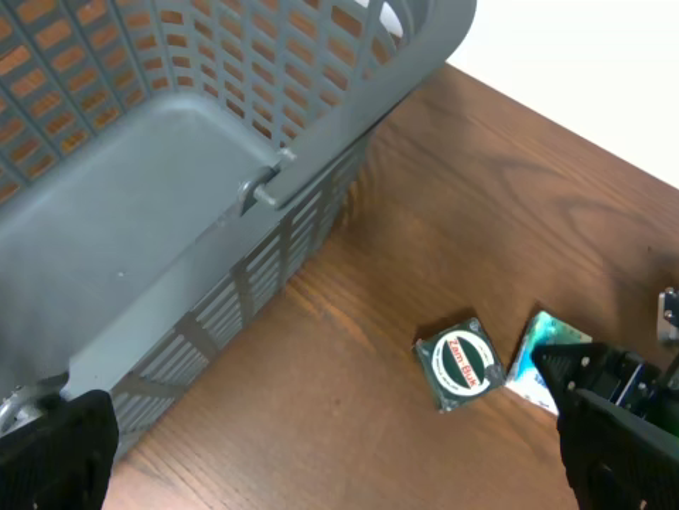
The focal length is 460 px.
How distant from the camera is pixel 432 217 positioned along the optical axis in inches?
18.85

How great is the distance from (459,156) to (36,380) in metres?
0.462

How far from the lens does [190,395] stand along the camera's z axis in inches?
15.39

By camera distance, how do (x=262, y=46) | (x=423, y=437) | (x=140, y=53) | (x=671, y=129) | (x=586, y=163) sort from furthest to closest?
(x=586, y=163), (x=671, y=129), (x=140, y=53), (x=423, y=437), (x=262, y=46)

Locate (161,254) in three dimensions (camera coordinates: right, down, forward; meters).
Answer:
(-0.166, -0.001, 0.428)

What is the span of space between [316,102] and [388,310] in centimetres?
19.9

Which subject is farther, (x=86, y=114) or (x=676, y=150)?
(x=676, y=150)

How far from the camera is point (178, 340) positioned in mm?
234

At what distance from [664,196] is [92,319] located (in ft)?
1.996

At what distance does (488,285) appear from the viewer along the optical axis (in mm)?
456

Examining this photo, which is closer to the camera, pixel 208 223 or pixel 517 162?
pixel 208 223

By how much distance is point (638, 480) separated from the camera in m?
0.067

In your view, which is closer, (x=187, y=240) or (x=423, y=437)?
(x=423, y=437)

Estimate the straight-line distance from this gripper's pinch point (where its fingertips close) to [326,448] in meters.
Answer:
0.319

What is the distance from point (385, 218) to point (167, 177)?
0.223m

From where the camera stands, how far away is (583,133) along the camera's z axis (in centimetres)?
53.8

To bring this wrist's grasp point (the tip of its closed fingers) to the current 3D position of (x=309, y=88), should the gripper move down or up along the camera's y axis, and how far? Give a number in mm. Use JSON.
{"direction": "up", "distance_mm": 170}

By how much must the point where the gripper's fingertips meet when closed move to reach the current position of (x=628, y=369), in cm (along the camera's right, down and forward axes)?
(19.9, 4.4, 21.7)

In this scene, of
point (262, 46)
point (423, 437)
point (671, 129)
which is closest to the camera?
point (262, 46)

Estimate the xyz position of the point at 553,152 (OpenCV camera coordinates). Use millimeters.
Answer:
(245, -117, 526)

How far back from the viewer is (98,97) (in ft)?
1.399

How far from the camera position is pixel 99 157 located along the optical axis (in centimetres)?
45.8

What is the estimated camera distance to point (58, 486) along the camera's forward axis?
8.2cm

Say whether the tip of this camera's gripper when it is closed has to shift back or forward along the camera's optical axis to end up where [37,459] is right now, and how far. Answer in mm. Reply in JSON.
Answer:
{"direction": "back", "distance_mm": 20}

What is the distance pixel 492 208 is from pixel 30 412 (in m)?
0.451

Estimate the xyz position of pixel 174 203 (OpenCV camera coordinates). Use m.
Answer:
(-0.162, -0.051, 0.449)
